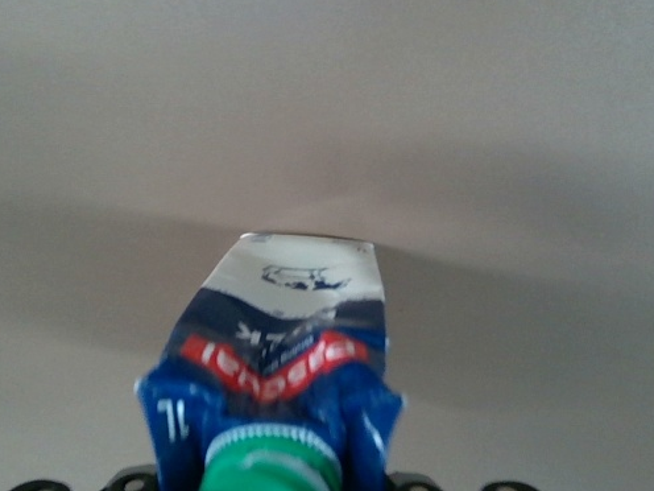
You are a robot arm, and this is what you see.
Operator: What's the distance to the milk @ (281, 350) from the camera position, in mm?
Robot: 169mm
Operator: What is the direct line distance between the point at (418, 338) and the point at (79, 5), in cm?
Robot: 25.3cm
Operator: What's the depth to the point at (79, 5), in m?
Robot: 0.247m
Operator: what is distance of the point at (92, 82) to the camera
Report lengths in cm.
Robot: 25.9cm
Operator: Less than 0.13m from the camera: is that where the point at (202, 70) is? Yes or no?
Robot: no
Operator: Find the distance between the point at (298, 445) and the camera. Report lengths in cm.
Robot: 11.0cm
